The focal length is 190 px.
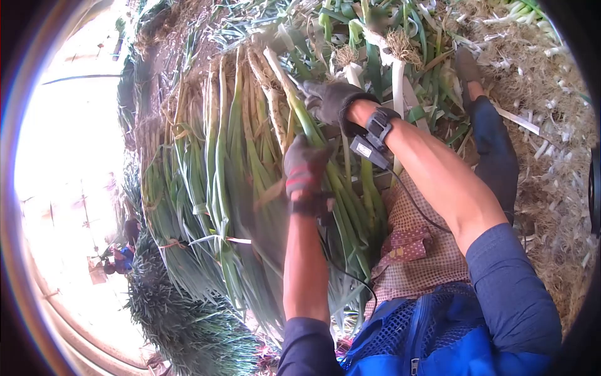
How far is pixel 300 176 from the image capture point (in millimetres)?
341

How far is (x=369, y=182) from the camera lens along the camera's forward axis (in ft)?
1.47

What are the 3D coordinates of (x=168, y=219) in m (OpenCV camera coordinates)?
(-0.614, 0.123, 0.637)

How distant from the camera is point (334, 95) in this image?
0.28m

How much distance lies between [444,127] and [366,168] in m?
0.43

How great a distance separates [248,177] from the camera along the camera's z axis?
46.0 cm

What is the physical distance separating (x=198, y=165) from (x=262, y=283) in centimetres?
40.2

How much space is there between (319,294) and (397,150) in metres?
0.25

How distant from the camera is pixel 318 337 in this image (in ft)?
0.75

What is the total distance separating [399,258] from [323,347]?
231 mm

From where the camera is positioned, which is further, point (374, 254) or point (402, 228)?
point (374, 254)

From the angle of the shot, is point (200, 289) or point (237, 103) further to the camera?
point (200, 289)

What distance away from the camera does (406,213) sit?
0.36m

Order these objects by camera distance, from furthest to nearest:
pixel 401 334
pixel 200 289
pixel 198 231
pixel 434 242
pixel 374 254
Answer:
pixel 200 289
pixel 198 231
pixel 374 254
pixel 434 242
pixel 401 334

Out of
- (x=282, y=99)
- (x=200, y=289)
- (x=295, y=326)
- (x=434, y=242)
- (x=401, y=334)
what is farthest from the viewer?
(x=200, y=289)

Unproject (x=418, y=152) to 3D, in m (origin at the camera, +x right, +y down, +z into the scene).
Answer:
(0.131, -0.048, 0.210)

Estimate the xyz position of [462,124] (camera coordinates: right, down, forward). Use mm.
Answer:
(560, -249, 526)

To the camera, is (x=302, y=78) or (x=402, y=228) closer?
(x=402, y=228)

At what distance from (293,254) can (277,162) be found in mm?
251

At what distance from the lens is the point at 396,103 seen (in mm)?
311

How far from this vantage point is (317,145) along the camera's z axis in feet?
1.33

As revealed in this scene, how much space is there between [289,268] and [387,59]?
0.41 m

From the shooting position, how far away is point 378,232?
1.599ft
